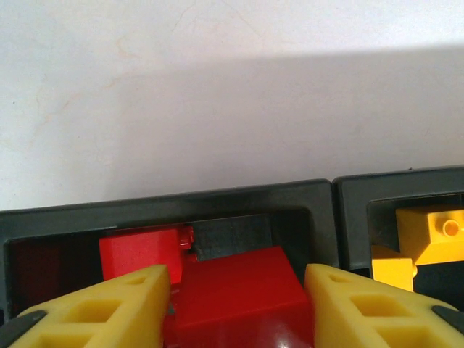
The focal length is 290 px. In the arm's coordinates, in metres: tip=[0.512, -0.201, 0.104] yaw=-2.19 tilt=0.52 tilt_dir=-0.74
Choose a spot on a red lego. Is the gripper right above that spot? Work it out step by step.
Red lego: at (239, 293)
Going straight down, the gripper lands at: (237, 279)
Error right in the image ≈ 0.000 m
Error up in the image ≈ 0.001 m
Image right, in the arm's axes = (cos(yaw), sin(yaw)) = (cos(-2.19), sin(-2.19)) = (-0.580, -0.814)
Image up, in the arm's axes = (-sin(yaw), cos(yaw)) = (0.814, -0.580)
Move = error right × image right + error up × image up = 0.000 × (-0.580, -0.814) + 0.001 × (0.814, -0.580) = (0.001, -0.001) m
Goal = tip + move = (0.512, -0.201) + (0.001, -0.001) = (0.513, -0.202) m
Length of the move = √(0.001² + (-0.001)²) = 0.001 m
Lined up (within 0.02 m)? 0.001 < 0.02, so yes
